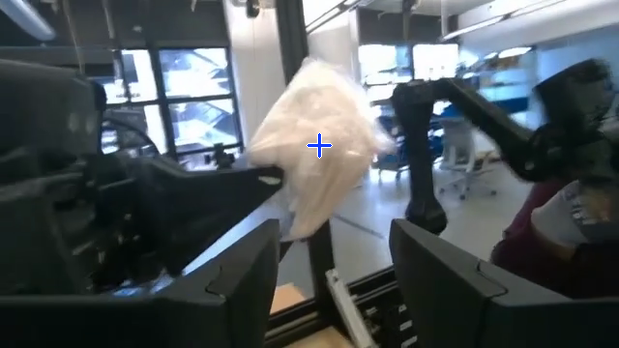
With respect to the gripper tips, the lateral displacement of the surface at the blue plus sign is 0.7 cm to the left.
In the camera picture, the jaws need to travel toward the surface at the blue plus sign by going up.
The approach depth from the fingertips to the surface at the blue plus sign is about 4.5 cm.
